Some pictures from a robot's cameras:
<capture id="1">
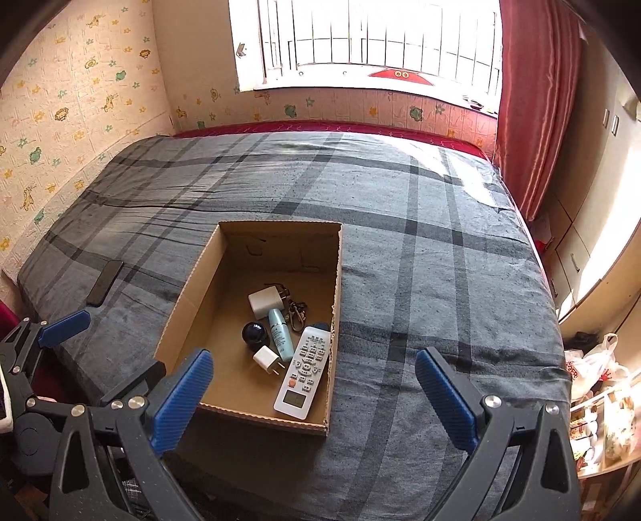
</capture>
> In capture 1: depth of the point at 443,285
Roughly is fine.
Somewhere near 16 inches.
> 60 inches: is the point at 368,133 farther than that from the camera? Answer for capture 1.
no
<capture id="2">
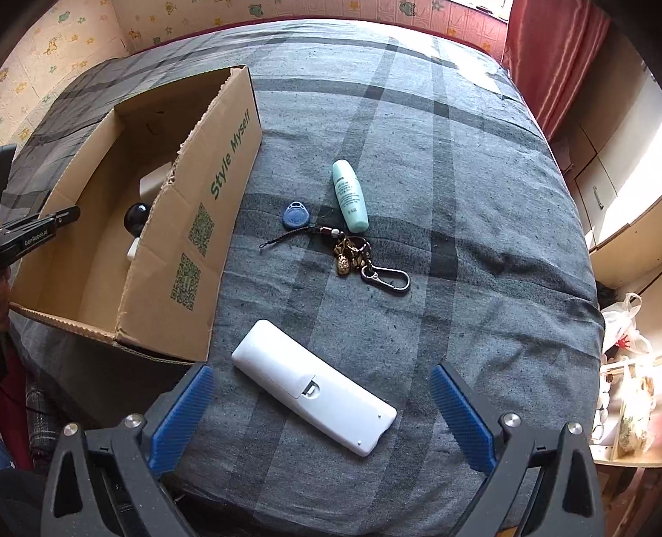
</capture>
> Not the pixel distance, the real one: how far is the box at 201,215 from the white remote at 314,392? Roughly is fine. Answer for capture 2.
I get 6 inches.
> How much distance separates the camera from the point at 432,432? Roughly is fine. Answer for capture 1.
Its depth is about 10 inches.
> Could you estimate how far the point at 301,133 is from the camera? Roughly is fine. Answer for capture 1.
Roughly 36 inches.
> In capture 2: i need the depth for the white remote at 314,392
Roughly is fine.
The depth is 7 inches.
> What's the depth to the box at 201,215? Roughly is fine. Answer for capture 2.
7 inches or so.
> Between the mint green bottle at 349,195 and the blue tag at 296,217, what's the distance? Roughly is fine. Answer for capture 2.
Somewhere around 2 inches.
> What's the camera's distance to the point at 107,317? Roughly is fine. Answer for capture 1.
Somewhere near 16 inches.
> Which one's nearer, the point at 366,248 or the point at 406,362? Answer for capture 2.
The point at 406,362 is in front.
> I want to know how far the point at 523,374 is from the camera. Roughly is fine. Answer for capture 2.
Maybe 7 inches.
